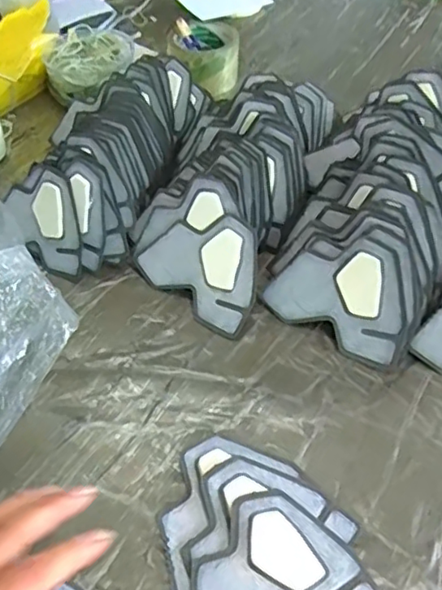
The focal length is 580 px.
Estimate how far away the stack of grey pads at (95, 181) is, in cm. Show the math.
Endpoints: (183, 64), (40, 263)
Actual size ≈ 27.5 cm
Size in the image = √((183 - 40)² + (263 - 64)²) = 245 px
Distance from the camera = focal length × actual size / size in the image = 580 × 27.5 / 245 = 65.1 cm
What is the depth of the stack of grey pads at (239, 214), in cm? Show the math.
Endpoints: (317, 87), (201, 322)
Actual size ≈ 27.8 cm
Size in the image = √((317 - 201)² + (322 - 87)²) = 262 px
Distance from the camera = focal length × actual size / size in the image = 580 × 27.8 / 262 = 61.5 cm
